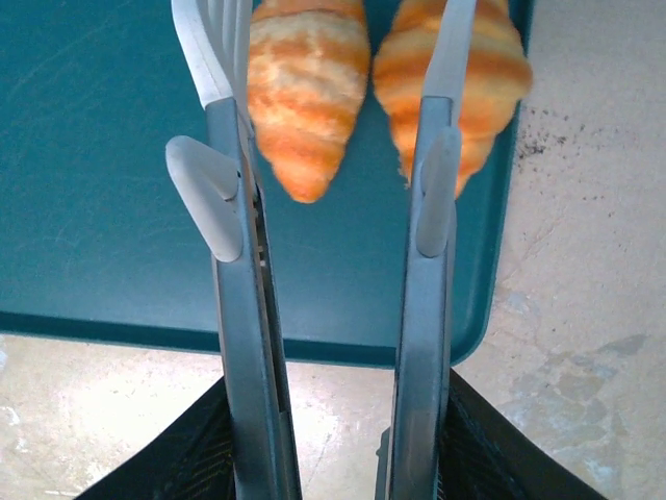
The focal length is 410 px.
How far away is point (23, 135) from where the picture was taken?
9.54 inches

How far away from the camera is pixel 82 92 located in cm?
23.9

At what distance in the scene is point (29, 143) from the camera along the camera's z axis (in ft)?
0.797

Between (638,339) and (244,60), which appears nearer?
(244,60)

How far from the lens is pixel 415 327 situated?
7.5cm

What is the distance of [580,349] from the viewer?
10.40 inches

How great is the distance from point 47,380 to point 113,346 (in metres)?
0.053

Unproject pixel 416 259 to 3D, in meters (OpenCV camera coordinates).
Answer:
(0.016, 0.002, 0.077)

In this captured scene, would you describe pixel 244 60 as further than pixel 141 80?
No

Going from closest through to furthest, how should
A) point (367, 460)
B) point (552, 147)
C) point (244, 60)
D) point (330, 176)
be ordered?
point (244, 60)
point (330, 176)
point (552, 147)
point (367, 460)

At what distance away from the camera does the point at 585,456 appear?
0.900 ft

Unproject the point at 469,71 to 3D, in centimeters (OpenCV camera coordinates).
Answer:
(6.4, -8.2, 18.9)

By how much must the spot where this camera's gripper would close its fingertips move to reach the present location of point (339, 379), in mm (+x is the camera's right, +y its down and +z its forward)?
(3, 54, 172)

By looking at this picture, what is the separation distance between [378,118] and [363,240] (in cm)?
7.3

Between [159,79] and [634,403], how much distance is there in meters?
0.366

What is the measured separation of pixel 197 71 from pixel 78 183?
0.661ft

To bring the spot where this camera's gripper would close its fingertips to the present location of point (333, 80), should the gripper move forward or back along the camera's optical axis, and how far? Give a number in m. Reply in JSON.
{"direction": "forward", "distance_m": 0.100}

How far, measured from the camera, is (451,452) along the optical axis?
76 mm

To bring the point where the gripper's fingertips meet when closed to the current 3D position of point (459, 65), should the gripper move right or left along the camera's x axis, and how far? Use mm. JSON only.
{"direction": "right", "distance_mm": 26}

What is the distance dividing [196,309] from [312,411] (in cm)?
10.2

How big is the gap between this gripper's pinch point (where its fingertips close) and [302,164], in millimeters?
142

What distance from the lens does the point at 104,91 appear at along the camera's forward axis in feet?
0.783

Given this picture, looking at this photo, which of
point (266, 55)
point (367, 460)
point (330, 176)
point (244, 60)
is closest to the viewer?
point (244, 60)

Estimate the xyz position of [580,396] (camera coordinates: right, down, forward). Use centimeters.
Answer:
(16.4, 9.9, 26.8)

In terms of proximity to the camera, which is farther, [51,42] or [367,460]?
[367,460]

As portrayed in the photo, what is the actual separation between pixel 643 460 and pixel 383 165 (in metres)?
0.267

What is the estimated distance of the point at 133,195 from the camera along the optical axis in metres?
0.247
